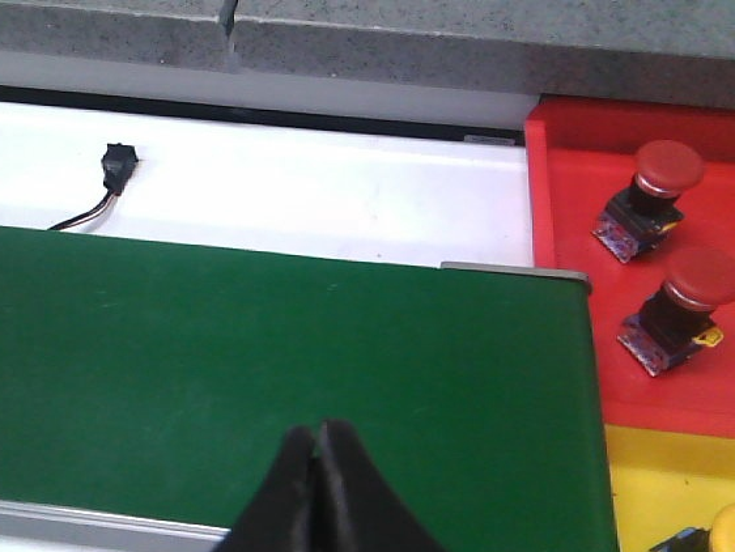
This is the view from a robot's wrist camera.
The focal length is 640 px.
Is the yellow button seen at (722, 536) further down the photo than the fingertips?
Yes.
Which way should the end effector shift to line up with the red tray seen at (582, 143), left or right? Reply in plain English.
Going by the photo, right.
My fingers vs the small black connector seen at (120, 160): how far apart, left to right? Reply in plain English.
That's 5.7 inches left.
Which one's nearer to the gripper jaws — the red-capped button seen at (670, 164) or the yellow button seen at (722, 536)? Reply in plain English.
The answer is the yellow button.
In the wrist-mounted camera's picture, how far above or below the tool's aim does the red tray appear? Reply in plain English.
0.4 inches up relative to the gripper axis.
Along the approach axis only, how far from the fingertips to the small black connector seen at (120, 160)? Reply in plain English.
Estimated 14.9 inches.
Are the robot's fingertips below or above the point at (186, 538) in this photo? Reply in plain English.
The robot's fingertips appear above the point at (186, 538) in the photo.
